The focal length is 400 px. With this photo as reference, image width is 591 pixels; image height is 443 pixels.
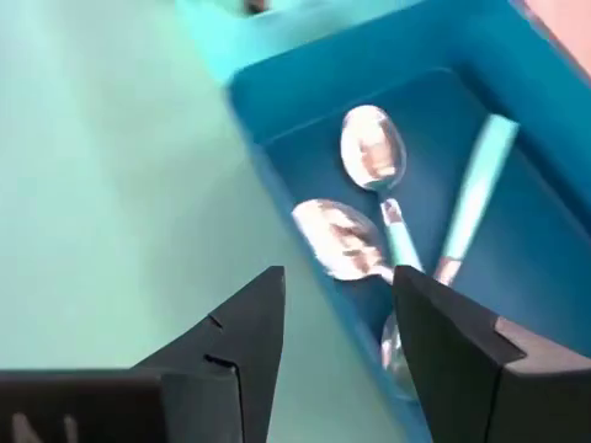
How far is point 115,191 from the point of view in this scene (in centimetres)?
26.2

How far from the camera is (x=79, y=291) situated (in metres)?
0.238

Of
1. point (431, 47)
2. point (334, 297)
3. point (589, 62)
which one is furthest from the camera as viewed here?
point (589, 62)

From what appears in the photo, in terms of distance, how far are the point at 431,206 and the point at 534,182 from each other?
3.04 inches

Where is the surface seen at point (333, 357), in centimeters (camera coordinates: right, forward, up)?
(2.1, 22.7, -7.7)

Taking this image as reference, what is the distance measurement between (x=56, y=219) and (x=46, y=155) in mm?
48

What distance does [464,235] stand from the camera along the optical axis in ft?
0.788

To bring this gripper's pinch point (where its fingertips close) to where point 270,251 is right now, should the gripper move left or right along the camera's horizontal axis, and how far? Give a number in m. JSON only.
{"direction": "left", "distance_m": 0.030}

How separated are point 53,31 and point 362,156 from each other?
10.00 inches

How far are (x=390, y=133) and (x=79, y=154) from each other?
20.8cm

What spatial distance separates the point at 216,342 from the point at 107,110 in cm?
26.8

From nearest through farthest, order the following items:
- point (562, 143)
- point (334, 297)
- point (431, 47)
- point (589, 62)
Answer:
point (334, 297) < point (562, 143) < point (431, 47) < point (589, 62)

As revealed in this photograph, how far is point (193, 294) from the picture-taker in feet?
0.782

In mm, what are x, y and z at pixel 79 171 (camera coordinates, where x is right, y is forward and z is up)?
(-141, 267, 32)

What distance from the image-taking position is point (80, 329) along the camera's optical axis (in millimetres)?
230

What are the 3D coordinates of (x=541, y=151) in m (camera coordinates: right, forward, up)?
(0.164, 0.262, 0.046)

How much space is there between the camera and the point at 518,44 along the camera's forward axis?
246 millimetres

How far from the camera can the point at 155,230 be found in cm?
25.2

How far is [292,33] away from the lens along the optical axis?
23.3cm

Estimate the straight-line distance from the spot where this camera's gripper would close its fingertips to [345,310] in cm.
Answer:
12.8

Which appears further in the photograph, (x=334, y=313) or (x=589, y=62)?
(x=589, y=62)

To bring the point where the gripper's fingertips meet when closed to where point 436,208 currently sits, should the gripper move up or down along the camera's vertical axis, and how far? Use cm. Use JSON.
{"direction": "up", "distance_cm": 2.8}

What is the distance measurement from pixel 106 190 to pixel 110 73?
0.095 meters

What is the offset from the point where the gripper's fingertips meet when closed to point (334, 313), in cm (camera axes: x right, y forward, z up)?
(0.8, 12.8, -3.4)

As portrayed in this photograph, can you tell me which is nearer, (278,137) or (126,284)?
(126,284)

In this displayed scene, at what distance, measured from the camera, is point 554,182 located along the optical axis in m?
0.263

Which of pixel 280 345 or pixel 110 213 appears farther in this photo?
pixel 110 213
